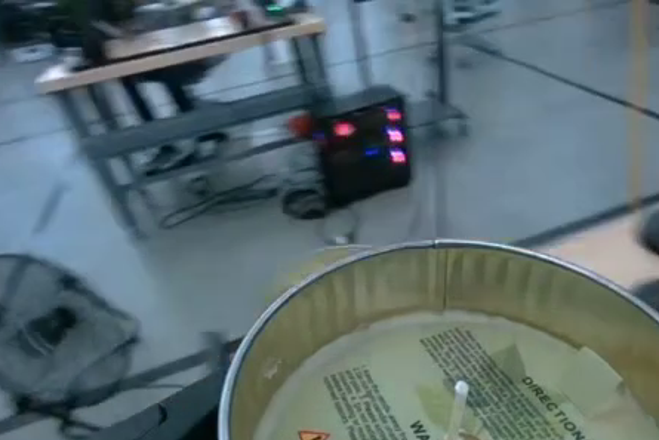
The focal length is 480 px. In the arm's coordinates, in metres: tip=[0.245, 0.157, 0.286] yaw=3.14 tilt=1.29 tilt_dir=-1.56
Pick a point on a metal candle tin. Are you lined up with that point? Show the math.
Metal candle tin: pixel (484, 400)
Where the gripper would land, going straight down: (443, 355)
Gap right in the image: about 0.008 m
Gap up in the image: about -0.012 m
Image right, in the arm's axes = (cos(yaw), sin(yaw)) = (cos(3.14), sin(3.14)) = (-1.000, 0.002)
Image up, in the arm's axes = (-sin(yaw), cos(yaw)) = (-0.002, -1.000)
Move = gap right * image right + gap up * image up = 0.008 * (-1.000, 0.002) + (-0.012) * (-0.002, -1.000) = (-0.008, 0.012) m
Target = tip + move = (0.245, 0.157) + (-0.008, 0.012) = (0.237, 0.169) m
Distance to move = sqrt((-0.008)^2 + 0.012^2) = 0.014 m
Lined up (within 0.02 m)? 0.014 < 0.02, so yes
